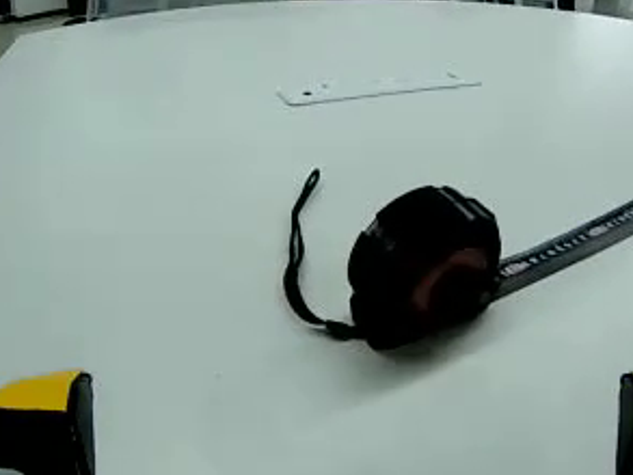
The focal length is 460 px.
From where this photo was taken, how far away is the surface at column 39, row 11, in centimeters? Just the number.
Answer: 418.3
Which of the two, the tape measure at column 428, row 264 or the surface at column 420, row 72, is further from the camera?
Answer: surface at column 420, row 72
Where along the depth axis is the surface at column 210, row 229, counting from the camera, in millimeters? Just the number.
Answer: 333
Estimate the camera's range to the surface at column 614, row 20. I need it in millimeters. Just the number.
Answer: 1374
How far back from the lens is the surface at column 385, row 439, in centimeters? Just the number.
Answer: 21.1
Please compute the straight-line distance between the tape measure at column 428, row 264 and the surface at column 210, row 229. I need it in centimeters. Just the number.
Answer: 17.7
